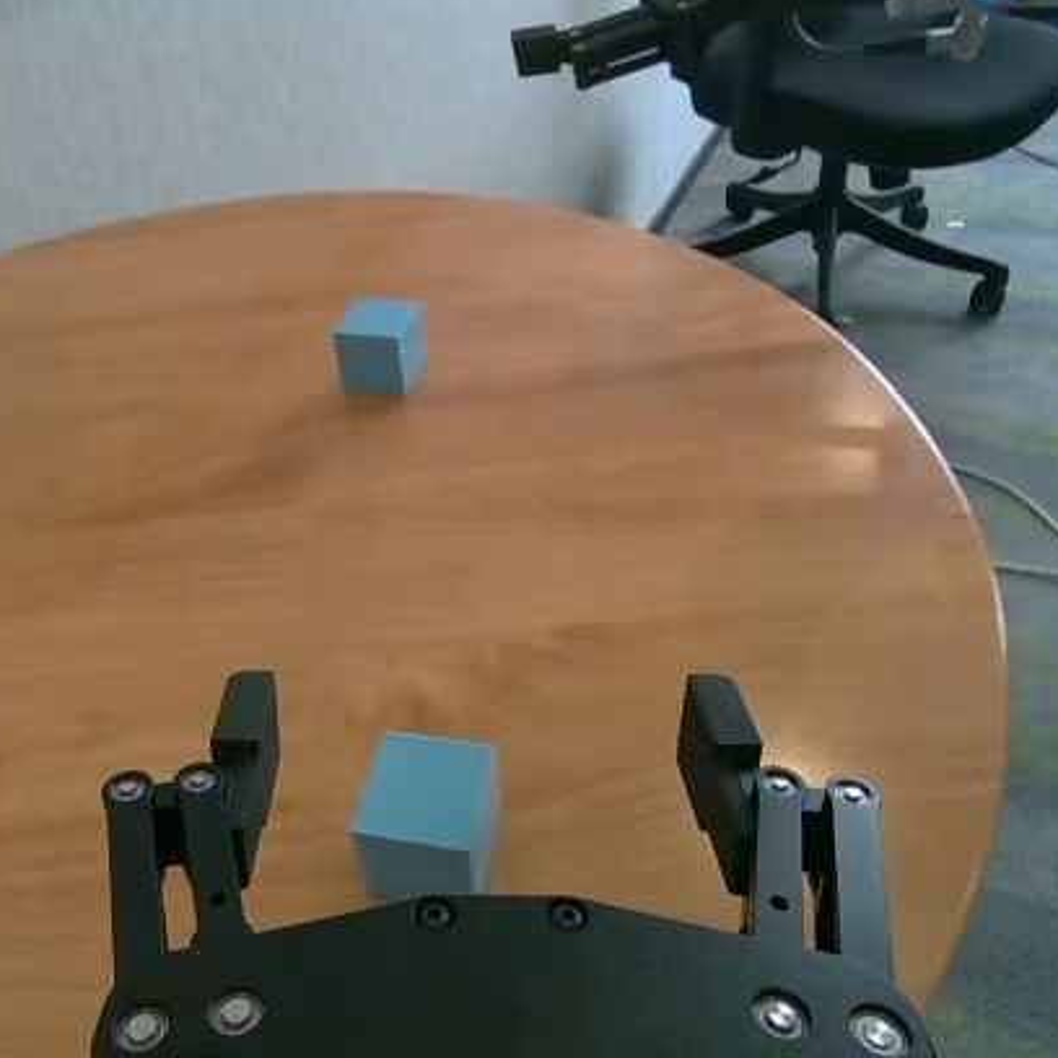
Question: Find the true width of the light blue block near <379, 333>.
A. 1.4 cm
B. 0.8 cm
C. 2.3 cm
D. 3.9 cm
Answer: D

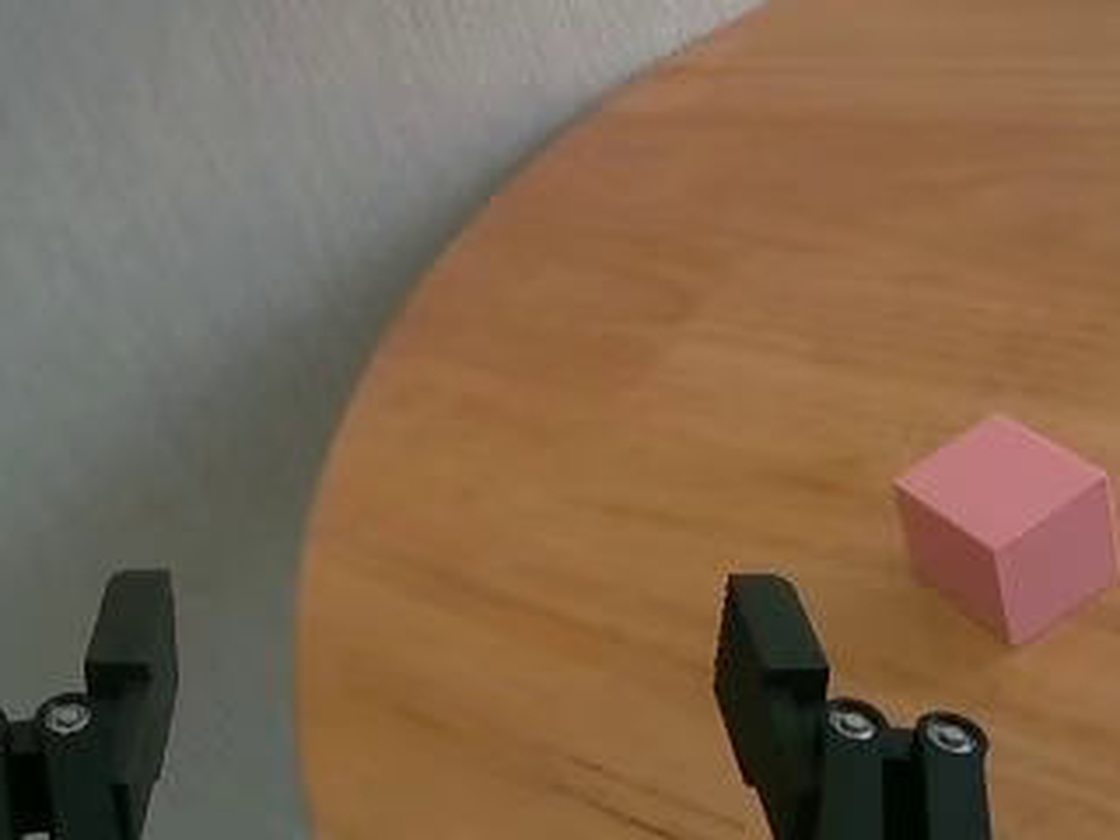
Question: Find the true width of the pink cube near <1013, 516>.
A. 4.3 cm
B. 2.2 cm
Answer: A

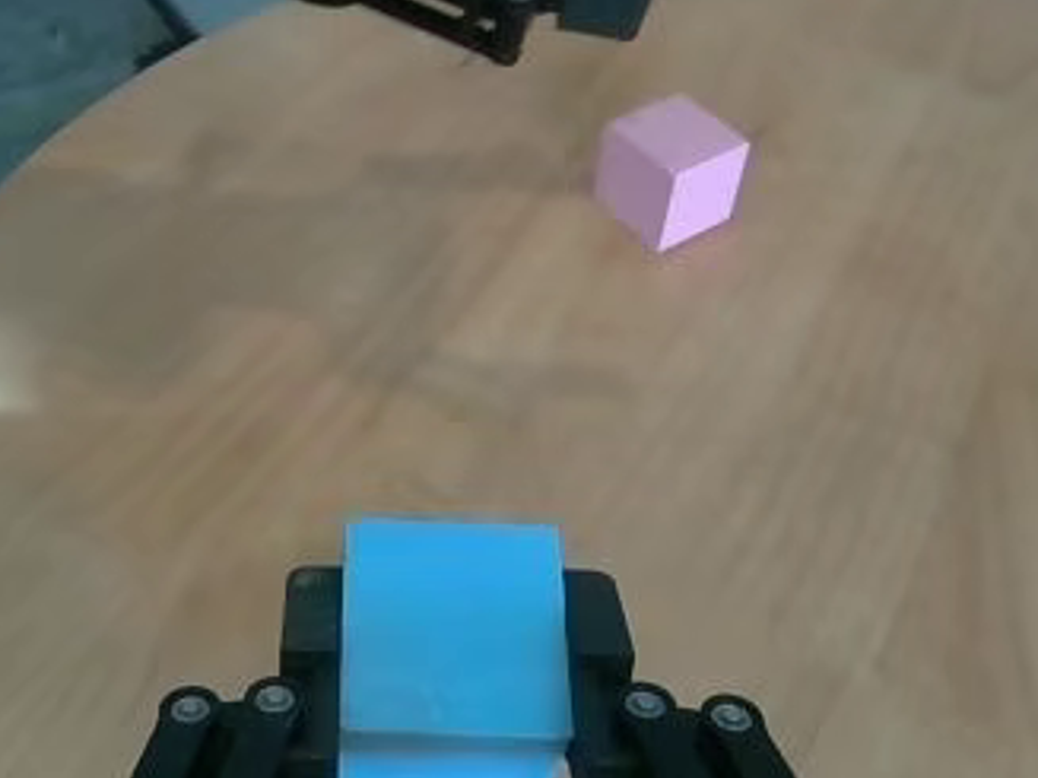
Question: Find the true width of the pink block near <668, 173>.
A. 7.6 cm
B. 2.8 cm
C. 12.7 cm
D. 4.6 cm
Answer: D

